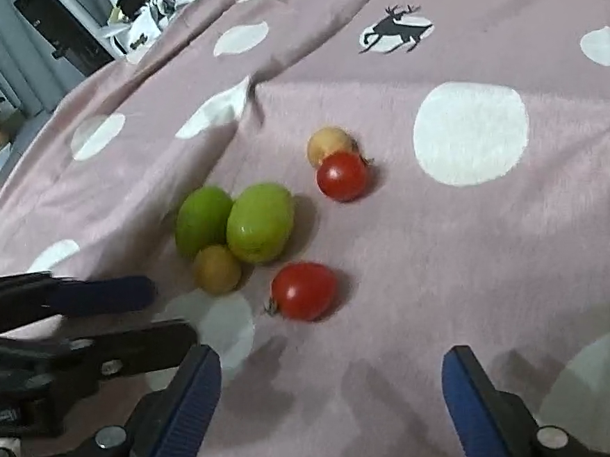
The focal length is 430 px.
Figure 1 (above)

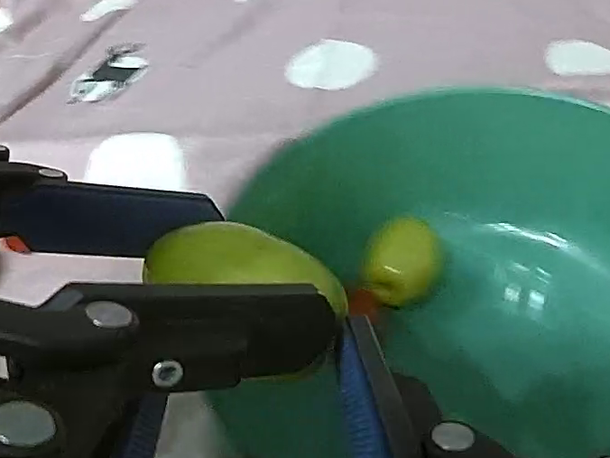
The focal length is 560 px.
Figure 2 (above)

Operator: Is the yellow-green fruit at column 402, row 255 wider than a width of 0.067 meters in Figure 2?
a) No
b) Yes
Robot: a) No
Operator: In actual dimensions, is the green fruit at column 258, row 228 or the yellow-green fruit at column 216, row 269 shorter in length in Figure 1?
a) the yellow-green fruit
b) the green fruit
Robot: a) the yellow-green fruit
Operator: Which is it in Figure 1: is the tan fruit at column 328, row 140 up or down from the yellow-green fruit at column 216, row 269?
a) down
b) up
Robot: b) up
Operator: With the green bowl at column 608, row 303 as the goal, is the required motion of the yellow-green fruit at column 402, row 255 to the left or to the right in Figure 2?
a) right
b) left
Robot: a) right
